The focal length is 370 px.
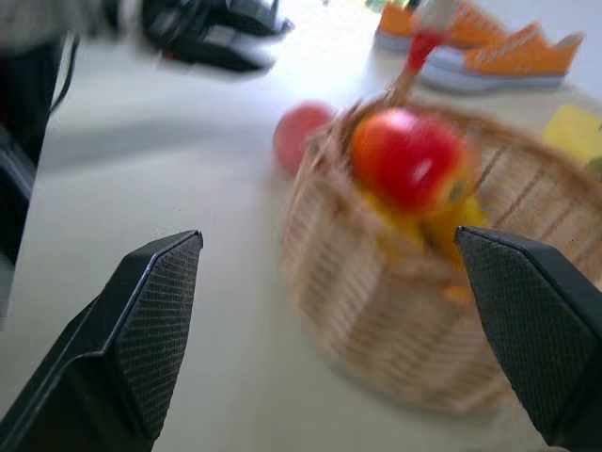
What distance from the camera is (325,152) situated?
21.8cm

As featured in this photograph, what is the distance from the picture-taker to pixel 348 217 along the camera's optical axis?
175 millimetres

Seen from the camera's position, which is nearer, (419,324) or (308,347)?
(419,324)

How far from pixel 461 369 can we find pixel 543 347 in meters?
0.130

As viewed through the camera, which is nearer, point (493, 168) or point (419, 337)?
point (419, 337)

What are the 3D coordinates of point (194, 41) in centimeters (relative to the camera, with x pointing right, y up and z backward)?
(-7.1, 12.9, -25.8)

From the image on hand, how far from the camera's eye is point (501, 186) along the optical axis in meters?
0.289

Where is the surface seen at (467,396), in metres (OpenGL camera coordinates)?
(0.093, -0.093, -0.199)

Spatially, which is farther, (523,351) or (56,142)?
(56,142)

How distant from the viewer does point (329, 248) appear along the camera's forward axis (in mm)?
189

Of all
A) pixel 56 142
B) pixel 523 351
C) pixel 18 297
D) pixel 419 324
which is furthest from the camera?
pixel 56 142

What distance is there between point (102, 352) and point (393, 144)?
0.614 feet

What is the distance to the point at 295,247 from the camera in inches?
8.67

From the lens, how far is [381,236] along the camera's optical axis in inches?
6.38

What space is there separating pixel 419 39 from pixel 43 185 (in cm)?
31.2

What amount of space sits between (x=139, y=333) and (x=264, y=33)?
0.287 meters

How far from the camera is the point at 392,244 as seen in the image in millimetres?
160

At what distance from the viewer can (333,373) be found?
22.5cm

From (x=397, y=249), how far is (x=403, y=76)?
154 mm

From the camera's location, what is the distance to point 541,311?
68 mm

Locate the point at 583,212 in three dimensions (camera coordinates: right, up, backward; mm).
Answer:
(188, 9, -240)

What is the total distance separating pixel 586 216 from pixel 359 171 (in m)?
0.153

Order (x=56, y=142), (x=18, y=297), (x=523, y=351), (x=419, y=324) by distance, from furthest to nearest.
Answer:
(x=56, y=142) > (x=18, y=297) > (x=419, y=324) > (x=523, y=351)
